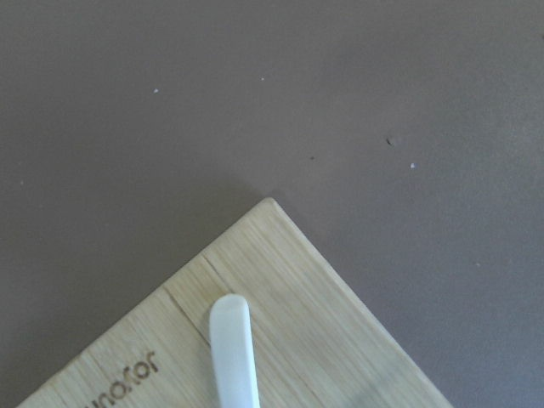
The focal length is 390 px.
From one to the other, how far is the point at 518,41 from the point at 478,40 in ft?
0.064

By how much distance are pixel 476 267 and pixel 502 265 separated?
0.49 inches

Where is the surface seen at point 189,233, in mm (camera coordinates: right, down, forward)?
(-42, 15, 199)

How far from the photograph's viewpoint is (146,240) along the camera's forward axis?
200 mm

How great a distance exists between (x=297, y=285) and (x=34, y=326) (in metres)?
0.136

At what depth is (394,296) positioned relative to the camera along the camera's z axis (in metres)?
0.188

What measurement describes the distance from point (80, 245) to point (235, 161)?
0.091 m

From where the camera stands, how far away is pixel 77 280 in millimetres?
200

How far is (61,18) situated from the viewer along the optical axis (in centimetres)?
21.9

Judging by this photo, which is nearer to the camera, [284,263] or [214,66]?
[284,263]

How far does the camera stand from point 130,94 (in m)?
0.211

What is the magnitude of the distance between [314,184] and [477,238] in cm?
8.2

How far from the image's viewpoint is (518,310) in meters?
0.184

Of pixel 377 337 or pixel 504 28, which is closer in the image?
pixel 377 337

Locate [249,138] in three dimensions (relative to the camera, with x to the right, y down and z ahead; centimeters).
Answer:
(-1.2, -3.3, 20.3)

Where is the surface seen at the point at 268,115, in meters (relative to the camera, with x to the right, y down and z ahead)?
(-0.003, -0.045, 0.204)

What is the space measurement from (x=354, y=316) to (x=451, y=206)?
0.073 meters

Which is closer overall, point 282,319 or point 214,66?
point 282,319

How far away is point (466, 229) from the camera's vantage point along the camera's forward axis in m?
0.190

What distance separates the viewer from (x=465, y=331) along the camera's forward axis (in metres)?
0.184

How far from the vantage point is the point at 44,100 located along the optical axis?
0.701 feet
